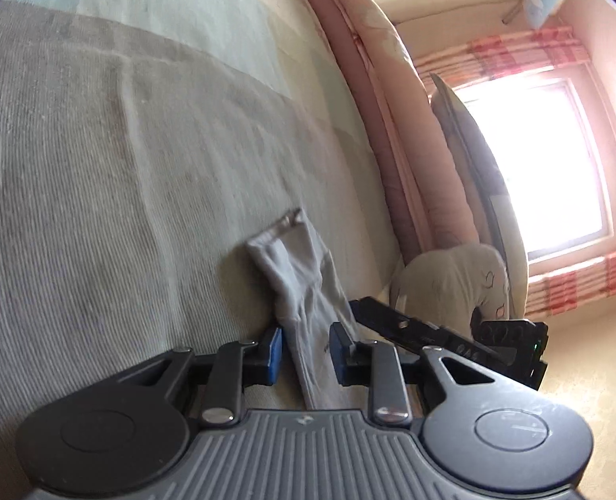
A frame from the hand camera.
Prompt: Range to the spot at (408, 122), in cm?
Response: Somewhere near 59.0cm.

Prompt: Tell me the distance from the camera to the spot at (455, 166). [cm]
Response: Maybe 61.9cm.

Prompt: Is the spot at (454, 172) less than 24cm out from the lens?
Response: no

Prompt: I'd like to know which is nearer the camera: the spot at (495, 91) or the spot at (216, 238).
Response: Looks like the spot at (216, 238).

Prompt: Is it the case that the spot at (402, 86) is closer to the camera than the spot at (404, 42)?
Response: yes

